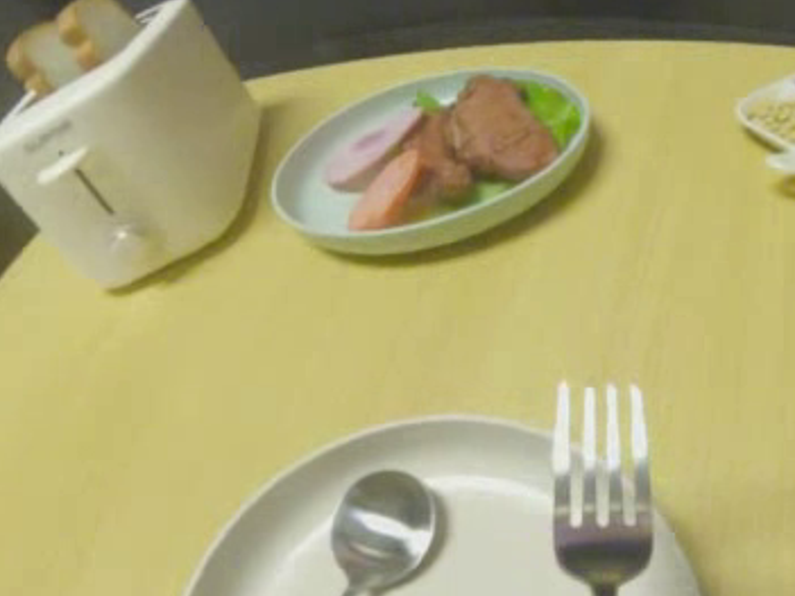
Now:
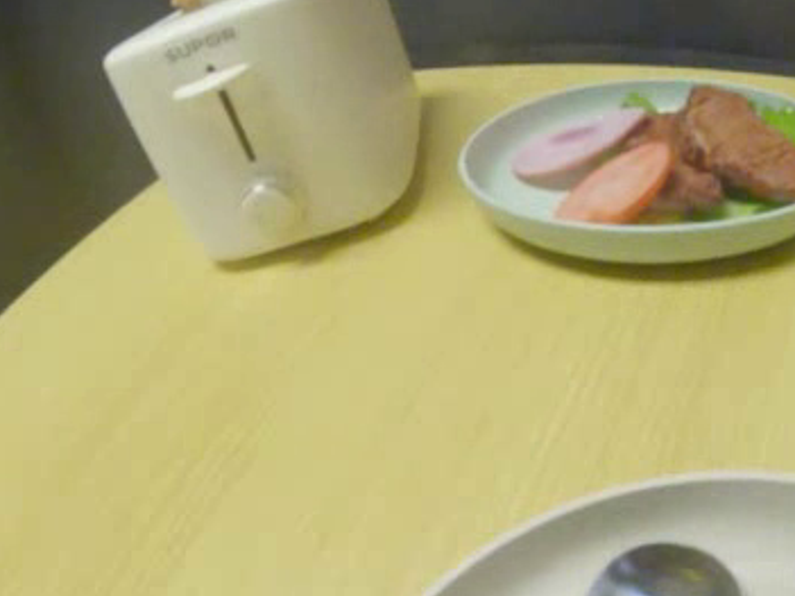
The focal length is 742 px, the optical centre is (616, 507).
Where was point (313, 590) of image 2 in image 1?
[185, 534]
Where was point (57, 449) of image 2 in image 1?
[8, 458]
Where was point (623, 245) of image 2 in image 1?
[391, 241]
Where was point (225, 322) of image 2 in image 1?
[116, 339]
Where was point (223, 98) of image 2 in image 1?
[77, 173]
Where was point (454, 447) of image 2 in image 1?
[270, 419]
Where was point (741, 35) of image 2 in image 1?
[546, 1]
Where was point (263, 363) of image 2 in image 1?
[144, 370]
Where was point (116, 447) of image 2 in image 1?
[50, 450]
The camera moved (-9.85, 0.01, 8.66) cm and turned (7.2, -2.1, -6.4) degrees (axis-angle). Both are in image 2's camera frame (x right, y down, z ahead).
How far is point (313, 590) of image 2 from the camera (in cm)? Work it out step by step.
In image 1: (185, 534)
Lens distortion: too large to triangulate
Depth ≈ 24.2 cm
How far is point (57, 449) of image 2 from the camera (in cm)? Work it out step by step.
In image 1: (8, 458)
Lens distortion: too large to triangulate
Depth ≈ 30.7 cm
